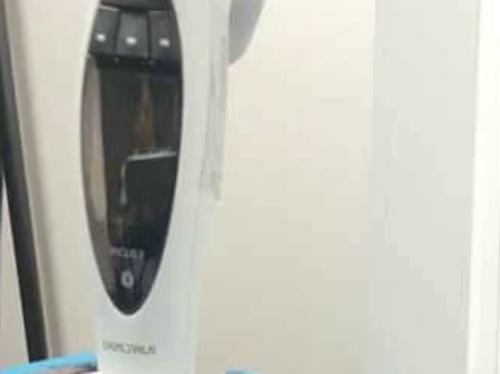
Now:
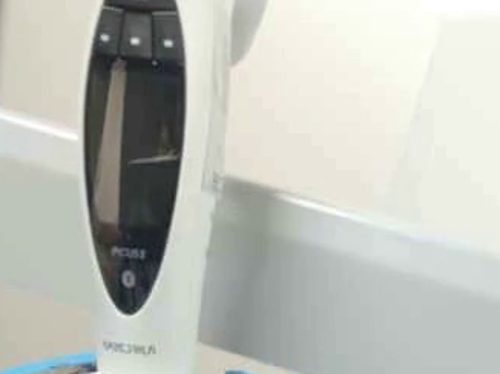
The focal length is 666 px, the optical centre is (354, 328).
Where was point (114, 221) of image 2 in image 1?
moved
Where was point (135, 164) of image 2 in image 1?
moved
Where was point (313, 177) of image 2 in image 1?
[325, 111]
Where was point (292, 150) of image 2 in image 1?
[299, 94]
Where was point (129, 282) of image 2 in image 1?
moved
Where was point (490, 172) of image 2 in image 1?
out of view
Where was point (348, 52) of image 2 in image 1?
out of view
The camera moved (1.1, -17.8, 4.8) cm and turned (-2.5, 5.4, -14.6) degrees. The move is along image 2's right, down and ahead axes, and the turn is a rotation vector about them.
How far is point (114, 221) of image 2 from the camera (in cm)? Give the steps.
Match in image 1: it moved, so can't triangulate
Estimated depth ≈ 11.5 cm
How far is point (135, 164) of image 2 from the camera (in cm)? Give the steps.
Match in image 1: it moved, so can't triangulate
Estimated depth ≈ 11.3 cm
